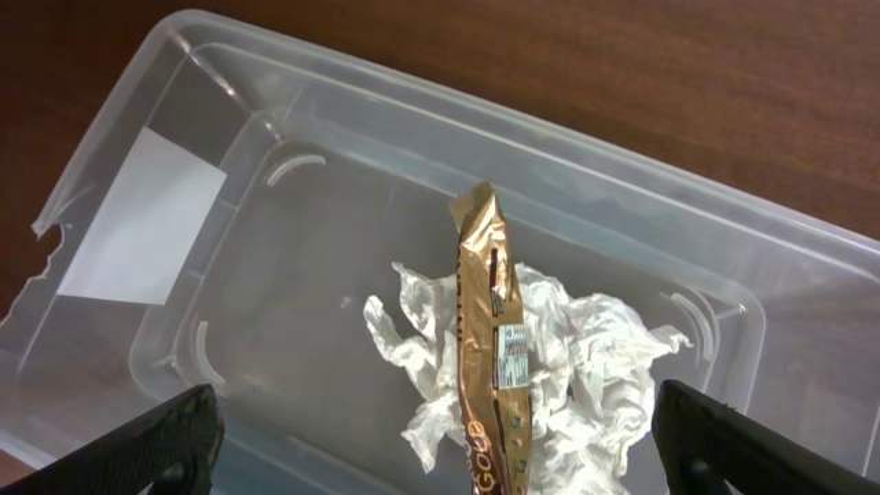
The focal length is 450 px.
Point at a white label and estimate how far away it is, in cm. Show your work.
Pixel: (512, 332)
Opposite edges: (510, 324), (513, 386)
Size in the image = √((513 − 510)² + (386 − 324)²) = 62 px
Physical size ≈ 2.9 cm
Distance = focal length × physical size / size in the image = 450 × 2.9 / 62 = 21.0 cm
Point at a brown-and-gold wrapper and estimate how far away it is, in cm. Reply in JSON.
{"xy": [492, 355], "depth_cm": 21.0}
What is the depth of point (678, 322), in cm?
24.4
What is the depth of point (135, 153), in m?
0.20
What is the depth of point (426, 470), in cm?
22.0
